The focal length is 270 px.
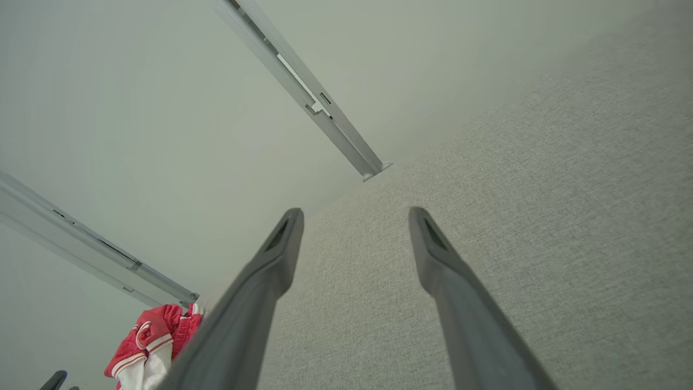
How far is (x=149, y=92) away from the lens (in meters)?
0.715

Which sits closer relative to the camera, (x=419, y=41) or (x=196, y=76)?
(x=419, y=41)

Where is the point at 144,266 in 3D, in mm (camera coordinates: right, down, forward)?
(-866, 311, 1131)

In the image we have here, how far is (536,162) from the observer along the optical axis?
0.831 ft

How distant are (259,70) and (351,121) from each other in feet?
0.873

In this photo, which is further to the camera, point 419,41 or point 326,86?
point 326,86

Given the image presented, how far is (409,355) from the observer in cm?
20.8

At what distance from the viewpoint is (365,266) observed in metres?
0.307

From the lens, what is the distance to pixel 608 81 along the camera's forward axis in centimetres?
26.8

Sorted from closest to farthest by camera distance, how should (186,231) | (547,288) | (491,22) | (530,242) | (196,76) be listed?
(547,288), (530,242), (491,22), (196,76), (186,231)

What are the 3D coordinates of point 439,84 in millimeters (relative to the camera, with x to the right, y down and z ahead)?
(230, -271, 657)

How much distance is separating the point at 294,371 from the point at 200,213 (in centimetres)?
83.0

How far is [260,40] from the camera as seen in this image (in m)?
0.634

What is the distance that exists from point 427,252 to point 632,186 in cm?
20.5

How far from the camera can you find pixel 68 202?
0.956 meters

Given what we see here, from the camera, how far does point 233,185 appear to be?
2.868 feet

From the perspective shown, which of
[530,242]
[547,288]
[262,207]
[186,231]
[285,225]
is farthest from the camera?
[186,231]

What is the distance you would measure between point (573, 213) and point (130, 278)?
4.679 ft

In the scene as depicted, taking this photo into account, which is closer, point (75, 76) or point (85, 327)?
point (75, 76)

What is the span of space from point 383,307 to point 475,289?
199mm

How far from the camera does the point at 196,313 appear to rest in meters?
0.535

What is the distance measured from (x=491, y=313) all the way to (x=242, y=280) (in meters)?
0.065

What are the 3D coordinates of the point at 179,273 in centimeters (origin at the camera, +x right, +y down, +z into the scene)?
(-72.1, 34.1, 114.6)
